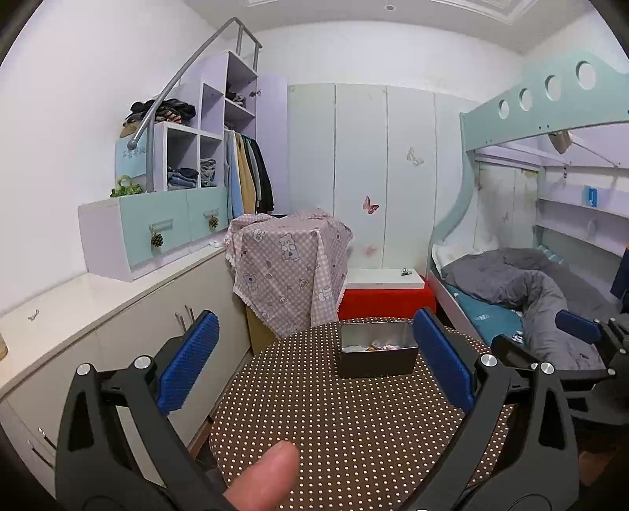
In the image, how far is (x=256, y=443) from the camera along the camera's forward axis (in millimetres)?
247

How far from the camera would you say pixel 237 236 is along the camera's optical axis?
46.03 inches

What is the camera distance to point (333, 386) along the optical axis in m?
0.375

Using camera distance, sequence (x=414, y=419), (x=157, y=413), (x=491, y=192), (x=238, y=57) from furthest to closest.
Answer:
1. (x=491, y=192)
2. (x=238, y=57)
3. (x=414, y=419)
4. (x=157, y=413)

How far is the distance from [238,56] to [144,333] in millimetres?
1594

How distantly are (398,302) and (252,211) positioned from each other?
43.81 inches

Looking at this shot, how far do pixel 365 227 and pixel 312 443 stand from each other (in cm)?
165.0

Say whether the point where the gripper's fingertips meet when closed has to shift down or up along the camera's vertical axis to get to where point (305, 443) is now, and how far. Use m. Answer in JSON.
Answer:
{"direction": "down", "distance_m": 0.247}

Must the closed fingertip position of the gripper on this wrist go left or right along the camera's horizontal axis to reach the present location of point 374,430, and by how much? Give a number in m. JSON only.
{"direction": "right", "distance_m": 0.087}

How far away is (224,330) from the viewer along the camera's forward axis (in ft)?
3.572

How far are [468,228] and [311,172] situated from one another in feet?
4.343

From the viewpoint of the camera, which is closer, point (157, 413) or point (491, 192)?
point (157, 413)

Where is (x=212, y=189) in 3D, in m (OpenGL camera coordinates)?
(-0.528, 0.273, -1.142)

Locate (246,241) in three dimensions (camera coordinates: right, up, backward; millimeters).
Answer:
(-348, 8, -1181)

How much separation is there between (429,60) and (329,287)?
1.943 m

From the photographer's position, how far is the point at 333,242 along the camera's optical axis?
1.478m

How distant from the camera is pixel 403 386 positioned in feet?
1.168

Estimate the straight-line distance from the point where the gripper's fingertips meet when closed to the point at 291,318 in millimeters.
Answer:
1133

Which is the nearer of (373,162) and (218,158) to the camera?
(218,158)

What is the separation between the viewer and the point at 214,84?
1126 mm

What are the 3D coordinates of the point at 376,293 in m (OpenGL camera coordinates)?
(0.397, -0.338, -1.545)

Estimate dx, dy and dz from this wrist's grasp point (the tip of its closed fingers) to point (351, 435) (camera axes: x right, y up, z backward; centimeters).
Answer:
(5.2, -24.6, -13.6)

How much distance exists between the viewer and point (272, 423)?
29.0 cm

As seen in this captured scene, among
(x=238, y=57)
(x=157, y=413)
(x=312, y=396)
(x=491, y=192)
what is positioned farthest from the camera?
(x=491, y=192)

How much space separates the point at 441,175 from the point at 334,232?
972 mm

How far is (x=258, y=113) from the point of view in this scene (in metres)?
1.616

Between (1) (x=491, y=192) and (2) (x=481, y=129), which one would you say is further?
(1) (x=491, y=192)
